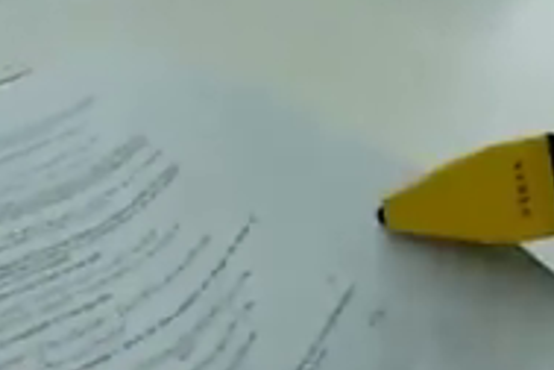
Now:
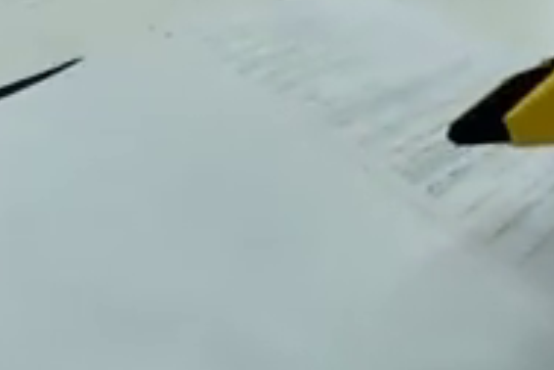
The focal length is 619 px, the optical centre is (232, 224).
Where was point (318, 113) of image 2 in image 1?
out of view
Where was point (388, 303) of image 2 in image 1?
out of view
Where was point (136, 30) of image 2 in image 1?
out of view
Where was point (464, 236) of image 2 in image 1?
out of view
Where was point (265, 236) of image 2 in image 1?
out of view
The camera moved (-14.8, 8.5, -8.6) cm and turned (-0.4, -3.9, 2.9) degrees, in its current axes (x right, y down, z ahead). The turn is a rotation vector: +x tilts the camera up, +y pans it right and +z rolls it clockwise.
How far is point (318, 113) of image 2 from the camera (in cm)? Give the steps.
In image 1: out of view, so can't triangulate
Depth ≈ 30.3 cm
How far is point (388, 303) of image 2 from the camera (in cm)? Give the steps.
In image 1: out of view, so can't triangulate
Depth ≈ 21.6 cm
